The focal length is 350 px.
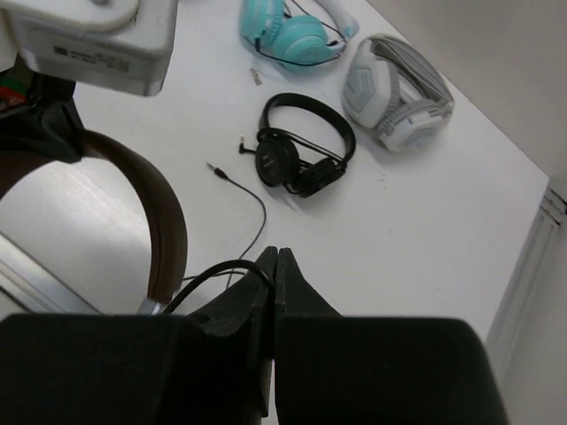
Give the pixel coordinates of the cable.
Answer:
(205,273)

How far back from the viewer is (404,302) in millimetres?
522

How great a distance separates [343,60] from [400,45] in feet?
0.329

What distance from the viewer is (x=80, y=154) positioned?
0.227m

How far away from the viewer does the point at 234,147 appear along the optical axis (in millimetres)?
497

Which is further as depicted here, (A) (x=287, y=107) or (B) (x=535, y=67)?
(B) (x=535, y=67)

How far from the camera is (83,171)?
0.423 metres

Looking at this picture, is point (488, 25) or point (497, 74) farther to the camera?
point (497, 74)

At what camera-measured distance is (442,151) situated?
0.630m

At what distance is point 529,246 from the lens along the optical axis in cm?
65.2

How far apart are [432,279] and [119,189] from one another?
0.475 meters

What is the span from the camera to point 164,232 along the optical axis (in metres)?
0.205

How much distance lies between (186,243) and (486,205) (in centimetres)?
58.9

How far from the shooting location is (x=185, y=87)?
1.632 feet

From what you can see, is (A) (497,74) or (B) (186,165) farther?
(A) (497,74)

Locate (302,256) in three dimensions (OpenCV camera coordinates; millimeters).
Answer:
(16, 65, 488)

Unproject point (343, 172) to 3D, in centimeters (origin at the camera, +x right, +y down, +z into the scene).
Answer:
(7.3, -5.3, 49.1)

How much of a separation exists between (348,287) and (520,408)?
0.335 metres
